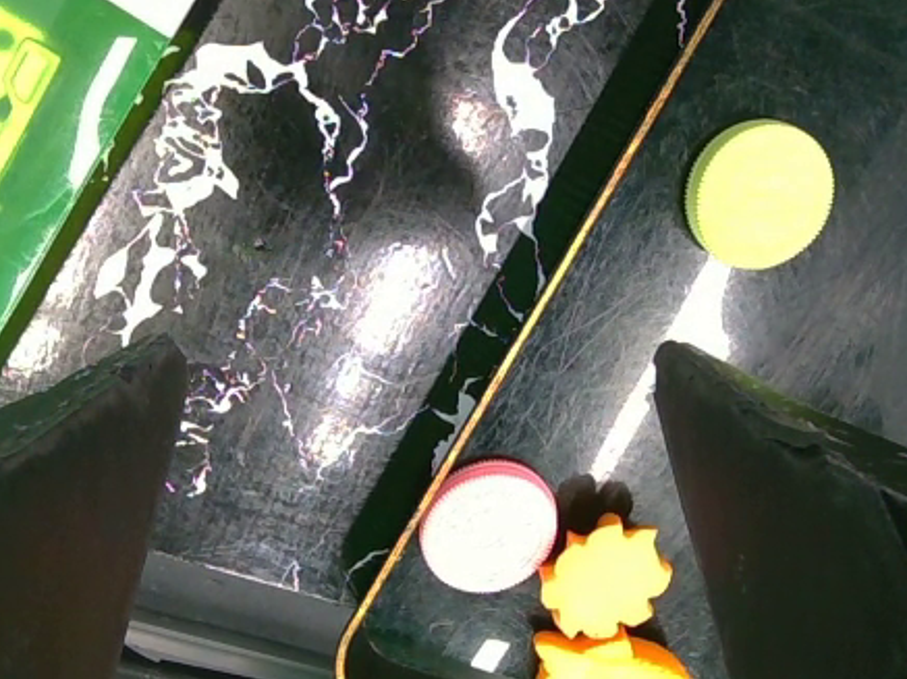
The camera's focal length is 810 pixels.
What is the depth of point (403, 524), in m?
0.264
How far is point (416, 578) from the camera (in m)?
0.267
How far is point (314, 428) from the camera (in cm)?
25.0
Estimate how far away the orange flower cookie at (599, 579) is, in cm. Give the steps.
True size ≈ 4.0 cm
Edge pixels: (546, 605), (657, 553)
Size in the image = √((657 − 546)² + (605 − 553)²) = 123 px
Distance = focal length × true size ÷ size in the image = 810 × 4.0 ÷ 123 = 26.3 cm
